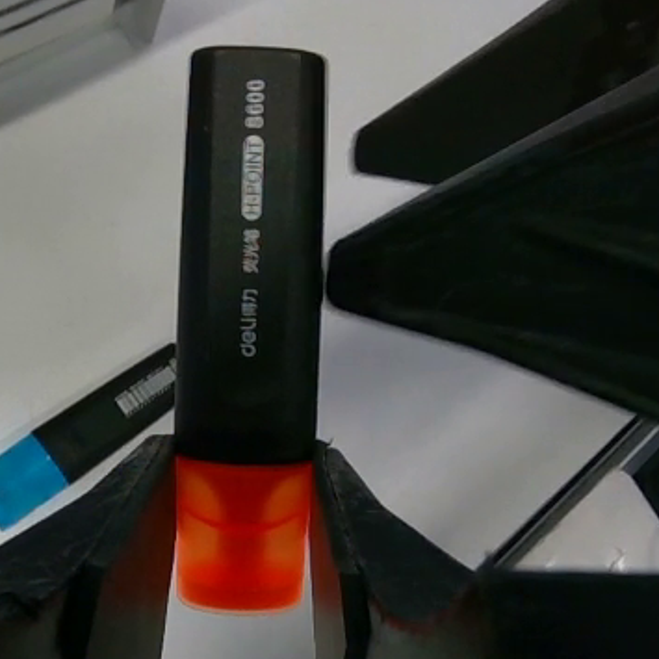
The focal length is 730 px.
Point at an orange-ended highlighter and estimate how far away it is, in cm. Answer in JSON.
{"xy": [247, 329], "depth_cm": 12.9}
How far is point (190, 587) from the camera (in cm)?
10.5
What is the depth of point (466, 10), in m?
0.42
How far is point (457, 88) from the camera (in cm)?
18.4
